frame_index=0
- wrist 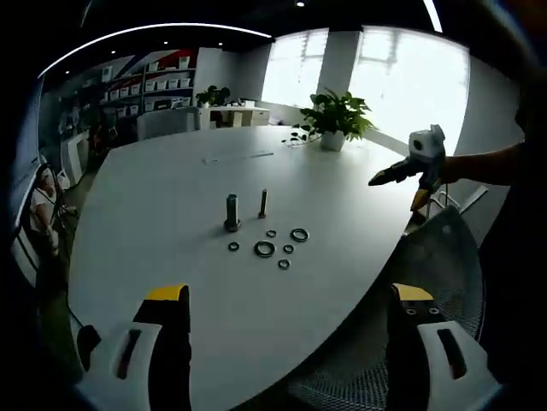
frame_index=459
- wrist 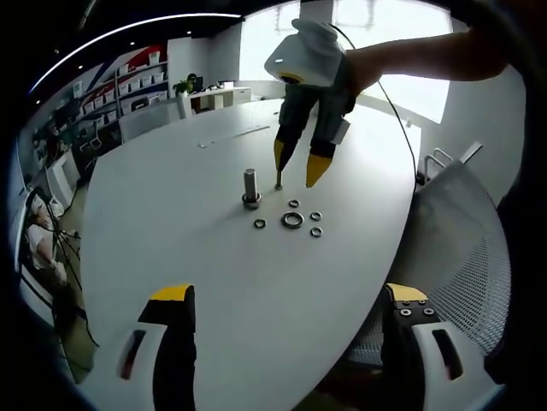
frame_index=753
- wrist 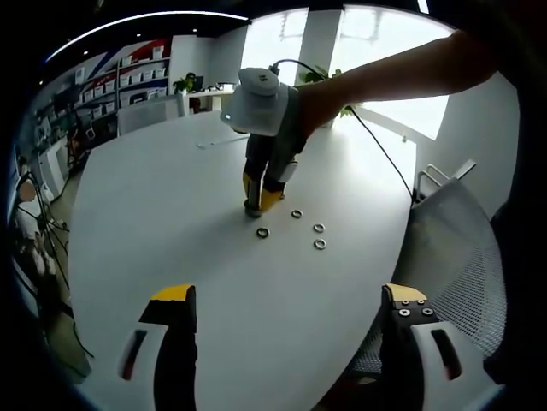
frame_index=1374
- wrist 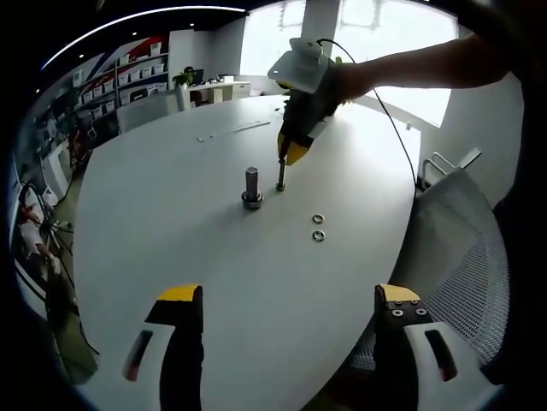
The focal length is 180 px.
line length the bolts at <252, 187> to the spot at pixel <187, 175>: 18.7 centimeters.
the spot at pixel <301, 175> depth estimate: 39.1 centimeters.
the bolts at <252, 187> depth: 27.6 centimeters.
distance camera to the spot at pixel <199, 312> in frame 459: 17.2 centimeters.
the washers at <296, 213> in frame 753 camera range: 32.3 centimeters.
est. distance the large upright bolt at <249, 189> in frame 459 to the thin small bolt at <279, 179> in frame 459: 7.7 centimeters.
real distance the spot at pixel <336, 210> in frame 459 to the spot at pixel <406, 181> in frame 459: 29.2 centimeters.
